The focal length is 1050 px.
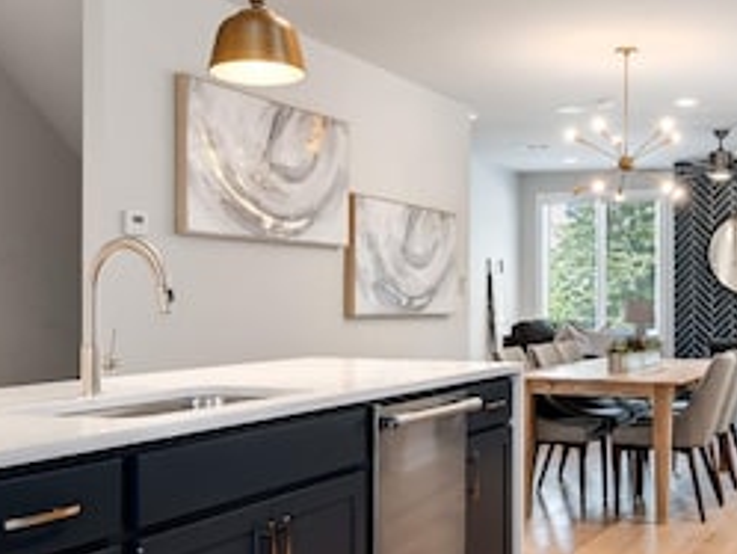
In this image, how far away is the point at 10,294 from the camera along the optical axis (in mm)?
5406

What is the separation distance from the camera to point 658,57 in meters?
5.98

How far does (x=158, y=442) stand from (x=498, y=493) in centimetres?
173

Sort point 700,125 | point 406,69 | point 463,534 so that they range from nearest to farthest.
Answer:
point 463,534 → point 406,69 → point 700,125

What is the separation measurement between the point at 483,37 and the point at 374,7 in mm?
782

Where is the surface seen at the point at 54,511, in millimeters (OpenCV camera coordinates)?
(-529, 403, 1903)

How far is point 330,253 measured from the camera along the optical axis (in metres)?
6.01

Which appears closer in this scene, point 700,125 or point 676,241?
point 700,125

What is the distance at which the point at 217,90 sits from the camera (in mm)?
5038

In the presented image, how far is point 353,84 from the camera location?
6242 millimetres

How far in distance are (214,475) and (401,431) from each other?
0.79 m

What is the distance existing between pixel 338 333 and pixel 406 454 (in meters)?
3.13

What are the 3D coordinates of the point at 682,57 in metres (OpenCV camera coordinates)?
(1.84, -1.28, 5.97)

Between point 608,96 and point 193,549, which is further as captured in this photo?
point 608,96

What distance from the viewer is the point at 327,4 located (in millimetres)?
5137

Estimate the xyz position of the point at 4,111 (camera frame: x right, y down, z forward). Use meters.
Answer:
(-1.70, -0.79, 5.34)

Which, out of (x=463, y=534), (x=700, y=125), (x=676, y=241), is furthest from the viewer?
(x=676, y=241)

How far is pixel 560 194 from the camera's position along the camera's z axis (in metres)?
11.8

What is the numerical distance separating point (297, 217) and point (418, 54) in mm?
1285

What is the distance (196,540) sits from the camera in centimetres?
223

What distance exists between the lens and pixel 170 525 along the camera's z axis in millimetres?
2160

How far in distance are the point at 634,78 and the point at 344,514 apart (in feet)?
15.2

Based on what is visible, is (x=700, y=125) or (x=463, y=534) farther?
(x=700, y=125)
